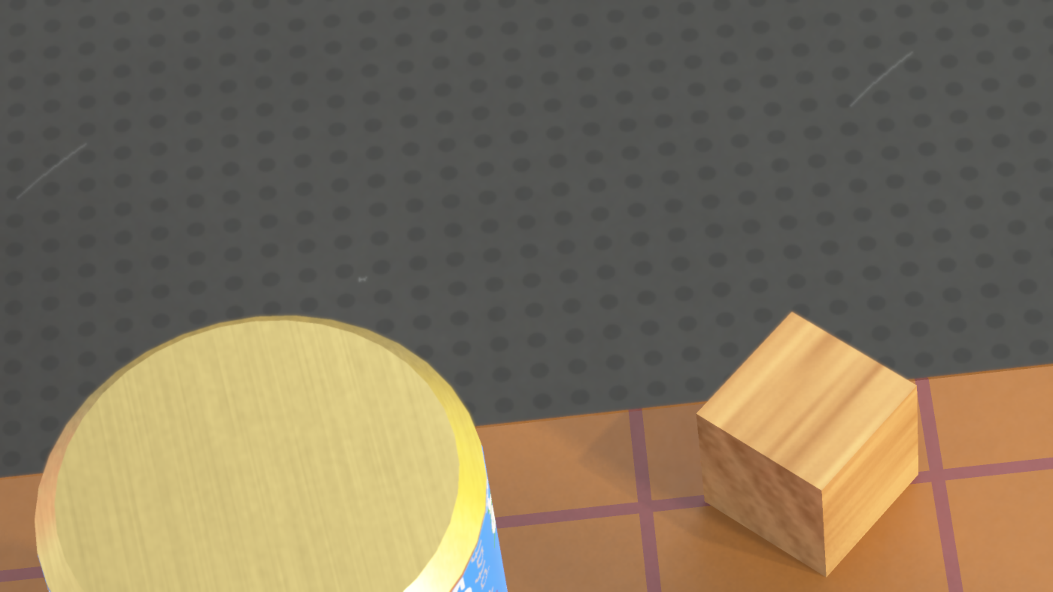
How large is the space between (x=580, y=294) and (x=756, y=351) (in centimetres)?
85.4

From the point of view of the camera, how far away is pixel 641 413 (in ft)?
2.52

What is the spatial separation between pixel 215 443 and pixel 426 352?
945 mm

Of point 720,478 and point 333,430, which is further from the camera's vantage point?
point 720,478

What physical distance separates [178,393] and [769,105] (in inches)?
40.05

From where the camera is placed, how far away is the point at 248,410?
2.098ft

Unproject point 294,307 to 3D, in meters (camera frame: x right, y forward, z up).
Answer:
(-0.095, 1.601, -0.005)

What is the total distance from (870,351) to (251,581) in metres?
0.96

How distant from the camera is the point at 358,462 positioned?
63.1cm

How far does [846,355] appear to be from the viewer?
0.73 m

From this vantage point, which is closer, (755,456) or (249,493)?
(249,493)

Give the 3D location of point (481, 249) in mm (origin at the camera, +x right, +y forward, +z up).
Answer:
(-18, 1611, 19)

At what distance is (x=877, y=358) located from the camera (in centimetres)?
155.9

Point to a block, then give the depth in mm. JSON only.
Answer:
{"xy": [808, 443], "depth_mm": 724}

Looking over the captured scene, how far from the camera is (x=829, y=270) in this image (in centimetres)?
158.8

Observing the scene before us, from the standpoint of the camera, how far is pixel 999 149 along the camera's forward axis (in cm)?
161.8

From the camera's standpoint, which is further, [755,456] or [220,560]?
[755,456]

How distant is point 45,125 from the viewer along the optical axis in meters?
1.67
